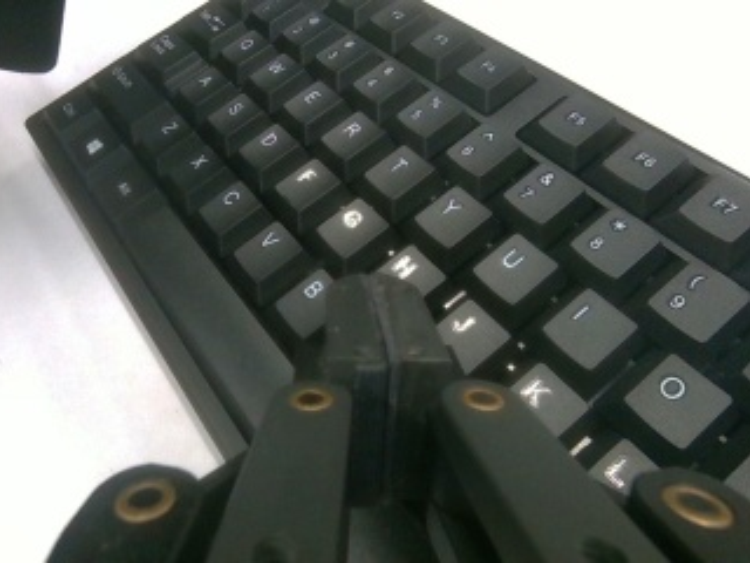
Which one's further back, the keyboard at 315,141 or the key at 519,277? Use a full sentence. Of the two, the keyboard at 315,141 and the key at 519,277, the farther is the keyboard.
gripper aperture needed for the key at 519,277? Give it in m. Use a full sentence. The breadth of the key at 519,277 is about 0.016 metres.
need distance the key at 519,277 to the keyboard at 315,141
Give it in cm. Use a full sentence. The key at 519,277 and the keyboard at 315,141 sit about 6.8 centimetres from each other.
